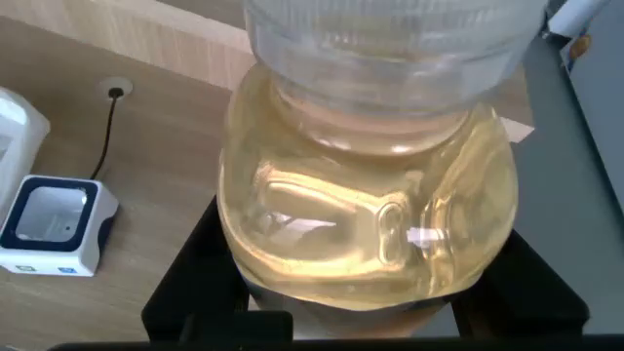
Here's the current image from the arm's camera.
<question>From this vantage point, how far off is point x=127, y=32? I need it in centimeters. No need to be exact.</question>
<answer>55 cm</answer>
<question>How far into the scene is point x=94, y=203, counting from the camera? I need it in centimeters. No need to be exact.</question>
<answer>40 cm</answer>
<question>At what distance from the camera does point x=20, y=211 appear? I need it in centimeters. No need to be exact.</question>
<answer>38 cm</answer>
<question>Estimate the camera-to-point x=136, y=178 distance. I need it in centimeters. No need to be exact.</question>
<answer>49 cm</answer>
